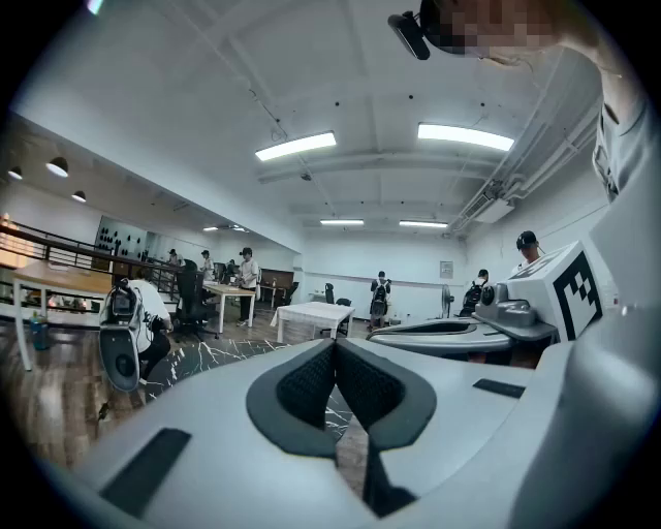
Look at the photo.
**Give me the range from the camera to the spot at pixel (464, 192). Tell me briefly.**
That's 2.75 m.

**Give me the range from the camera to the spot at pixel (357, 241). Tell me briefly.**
That's 5.21 m.

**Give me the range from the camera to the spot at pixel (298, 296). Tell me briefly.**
That's 5.37 m.

